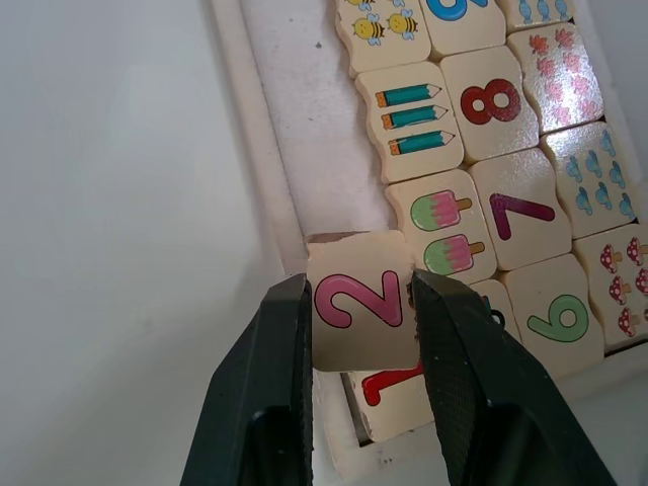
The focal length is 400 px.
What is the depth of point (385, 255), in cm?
9.8
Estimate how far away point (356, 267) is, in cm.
9.7
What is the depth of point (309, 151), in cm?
12.2
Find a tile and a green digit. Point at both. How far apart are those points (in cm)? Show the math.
Tile: pixel (496, 118), depth ≈ 12.8 cm
Green digit: pixel (561, 333), depth ≈ 12.5 cm
Difference in the image plane ≈ 7.1 cm
Depth difference = 12.8 − 12.5 = 0.3 cm
Straight-line distance = √(difference in the image plane² + depth difference²) = √(7.1² + 0.3²) = 7.1 cm
